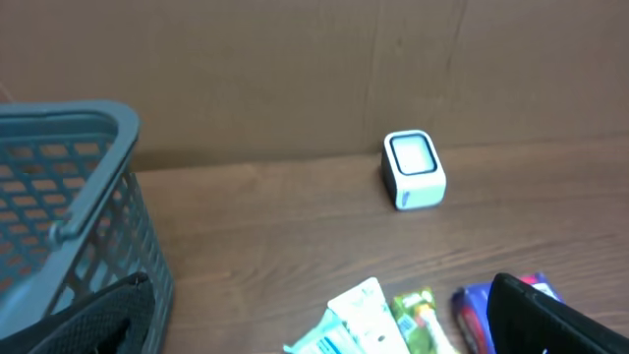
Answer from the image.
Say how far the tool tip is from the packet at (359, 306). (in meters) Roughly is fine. 0.36 m.
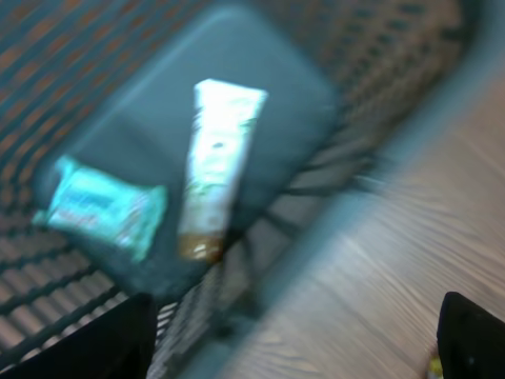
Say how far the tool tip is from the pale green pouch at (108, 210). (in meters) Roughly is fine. 0.35 m.
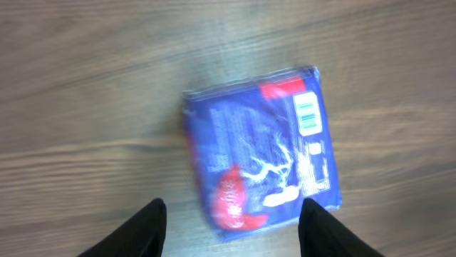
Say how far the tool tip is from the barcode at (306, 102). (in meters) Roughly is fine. 0.14 m.
